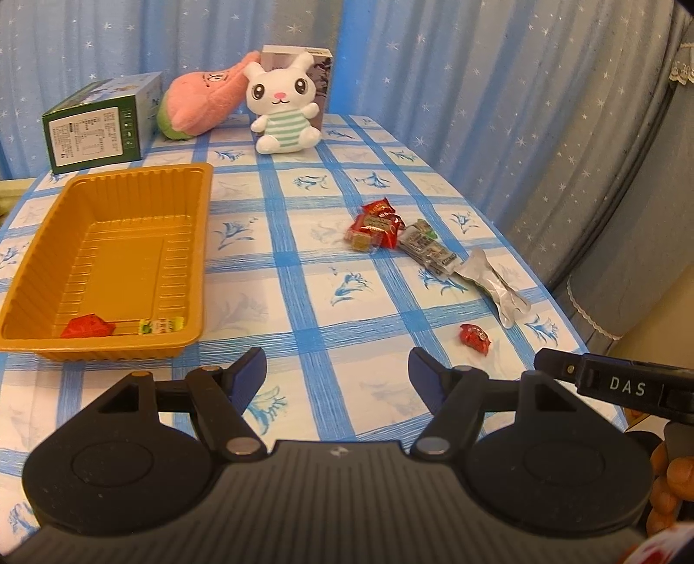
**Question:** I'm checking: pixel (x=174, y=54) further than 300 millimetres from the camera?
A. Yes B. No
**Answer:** A. Yes

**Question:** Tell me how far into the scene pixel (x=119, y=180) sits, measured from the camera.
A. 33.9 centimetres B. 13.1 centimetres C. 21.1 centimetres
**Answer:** A. 33.9 centimetres

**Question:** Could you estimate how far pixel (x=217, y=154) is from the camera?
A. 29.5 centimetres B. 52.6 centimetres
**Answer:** B. 52.6 centimetres

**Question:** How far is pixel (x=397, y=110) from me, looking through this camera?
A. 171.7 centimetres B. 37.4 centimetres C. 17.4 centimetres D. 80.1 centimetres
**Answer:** D. 80.1 centimetres

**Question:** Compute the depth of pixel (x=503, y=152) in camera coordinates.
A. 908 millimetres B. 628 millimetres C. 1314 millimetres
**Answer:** A. 908 millimetres

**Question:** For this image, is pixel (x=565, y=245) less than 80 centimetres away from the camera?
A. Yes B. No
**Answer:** B. No

